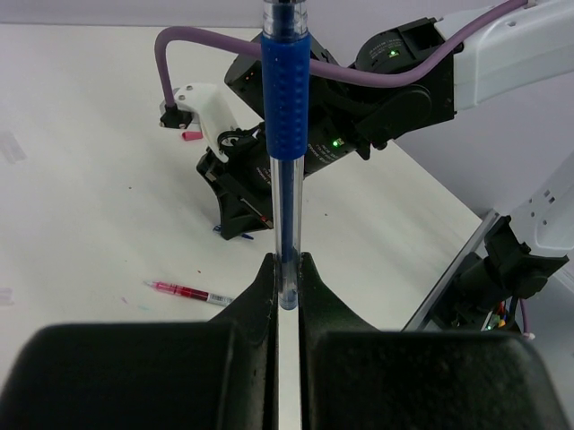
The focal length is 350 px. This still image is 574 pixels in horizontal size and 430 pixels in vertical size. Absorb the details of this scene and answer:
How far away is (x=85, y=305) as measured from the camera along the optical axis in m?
0.320

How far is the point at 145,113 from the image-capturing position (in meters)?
0.516

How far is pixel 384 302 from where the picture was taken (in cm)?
46.9

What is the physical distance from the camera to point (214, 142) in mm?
318

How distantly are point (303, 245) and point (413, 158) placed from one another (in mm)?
489

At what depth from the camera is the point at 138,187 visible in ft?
1.399

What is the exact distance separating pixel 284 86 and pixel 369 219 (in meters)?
0.508

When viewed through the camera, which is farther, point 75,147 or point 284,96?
point 75,147

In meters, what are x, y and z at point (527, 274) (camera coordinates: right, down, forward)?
(0.294, 0.073, 0.434)

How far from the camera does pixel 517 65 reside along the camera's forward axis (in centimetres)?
24.6

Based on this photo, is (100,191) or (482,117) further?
(482,117)

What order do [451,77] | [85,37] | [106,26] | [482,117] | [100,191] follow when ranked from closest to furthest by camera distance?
[451,77]
[100,191]
[85,37]
[106,26]
[482,117]

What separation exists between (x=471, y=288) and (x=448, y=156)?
380 mm

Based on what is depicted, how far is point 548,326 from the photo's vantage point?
58.1 cm

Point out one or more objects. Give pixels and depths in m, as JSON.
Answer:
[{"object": "pen", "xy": [285, 134], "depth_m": 0.087}]

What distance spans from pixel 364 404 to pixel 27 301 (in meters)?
0.366

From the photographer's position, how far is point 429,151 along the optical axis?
0.809m

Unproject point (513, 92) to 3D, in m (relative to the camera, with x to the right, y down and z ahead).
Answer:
(0.423, -0.237, 0.665)
